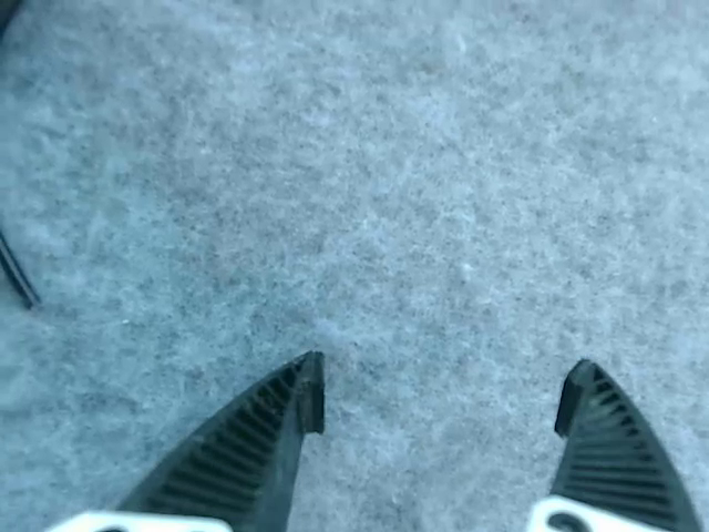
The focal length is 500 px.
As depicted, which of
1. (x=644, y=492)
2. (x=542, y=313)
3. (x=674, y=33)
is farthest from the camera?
(x=674, y=33)

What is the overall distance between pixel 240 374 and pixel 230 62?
0.086 m

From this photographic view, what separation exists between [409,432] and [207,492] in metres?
0.067

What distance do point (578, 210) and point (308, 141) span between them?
0.084m

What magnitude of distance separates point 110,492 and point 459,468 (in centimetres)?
8.9

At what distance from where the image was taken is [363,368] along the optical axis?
136 millimetres

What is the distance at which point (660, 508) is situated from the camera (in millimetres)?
77

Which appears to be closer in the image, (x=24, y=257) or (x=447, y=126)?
(x=24, y=257)

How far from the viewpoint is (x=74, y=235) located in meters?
0.129

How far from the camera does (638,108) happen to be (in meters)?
0.163

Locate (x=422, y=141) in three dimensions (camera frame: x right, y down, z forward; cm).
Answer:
(1.6, -3.7, 14.7)

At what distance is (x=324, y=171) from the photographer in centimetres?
14.1

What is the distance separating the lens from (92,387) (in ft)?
0.410

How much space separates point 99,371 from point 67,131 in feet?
0.208

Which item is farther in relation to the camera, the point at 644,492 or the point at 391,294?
the point at 391,294

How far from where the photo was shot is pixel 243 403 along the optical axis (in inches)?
3.94

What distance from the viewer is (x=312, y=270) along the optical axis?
0.449 feet

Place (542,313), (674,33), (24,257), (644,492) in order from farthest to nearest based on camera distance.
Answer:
(674,33)
(542,313)
(24,257)
(644,492)

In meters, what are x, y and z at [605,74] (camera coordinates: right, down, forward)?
(0.077, -0.062, 0.163)

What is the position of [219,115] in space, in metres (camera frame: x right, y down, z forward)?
(-0.041, -0.042, 0.138)

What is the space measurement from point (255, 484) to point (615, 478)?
0.060 metres

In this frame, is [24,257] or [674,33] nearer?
[24,257]

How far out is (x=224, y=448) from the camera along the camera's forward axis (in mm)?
90
